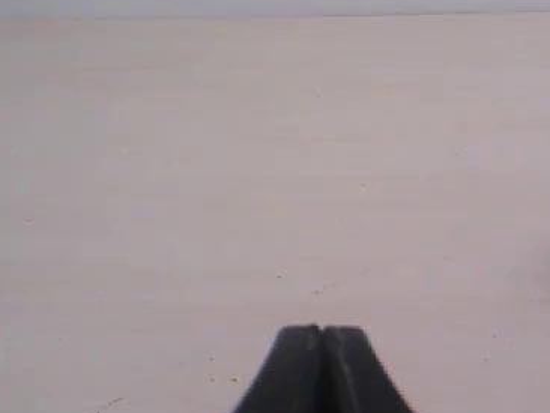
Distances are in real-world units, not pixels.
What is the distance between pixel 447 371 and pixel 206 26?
0.421 m

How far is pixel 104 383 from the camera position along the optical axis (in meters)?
0.344

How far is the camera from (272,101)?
0.542m

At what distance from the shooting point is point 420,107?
524 millimetres

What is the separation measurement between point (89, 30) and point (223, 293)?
366 millimetres

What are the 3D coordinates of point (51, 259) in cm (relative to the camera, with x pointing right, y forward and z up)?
(-12.2, 41.7, -2.9)

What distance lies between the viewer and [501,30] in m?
0.616

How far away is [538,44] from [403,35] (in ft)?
0.364

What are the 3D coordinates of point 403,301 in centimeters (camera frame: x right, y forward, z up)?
(6.5, 37.1, -4.8)

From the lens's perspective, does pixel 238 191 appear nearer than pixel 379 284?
No

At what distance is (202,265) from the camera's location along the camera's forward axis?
0.404 m

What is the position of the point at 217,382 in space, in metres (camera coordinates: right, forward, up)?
(-0.026, 0.340, -0.079)

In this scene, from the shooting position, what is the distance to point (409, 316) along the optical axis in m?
0.363

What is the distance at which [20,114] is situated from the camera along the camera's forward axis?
1.794 feet

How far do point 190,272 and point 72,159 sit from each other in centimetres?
14.5

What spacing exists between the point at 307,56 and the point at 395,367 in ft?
1.076

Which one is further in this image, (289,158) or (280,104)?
(280,104)

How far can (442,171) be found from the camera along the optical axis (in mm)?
459

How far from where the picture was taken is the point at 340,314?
1.205 ft

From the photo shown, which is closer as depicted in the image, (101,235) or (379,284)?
(379,284)

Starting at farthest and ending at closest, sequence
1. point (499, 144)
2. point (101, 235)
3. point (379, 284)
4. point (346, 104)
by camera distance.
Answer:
point (346, 104) → point (499, 144) → point (101, 235) → point (379, 284)

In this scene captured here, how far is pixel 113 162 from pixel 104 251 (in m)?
0.089

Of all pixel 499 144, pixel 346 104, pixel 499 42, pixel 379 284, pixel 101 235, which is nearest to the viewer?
pixel 379 284
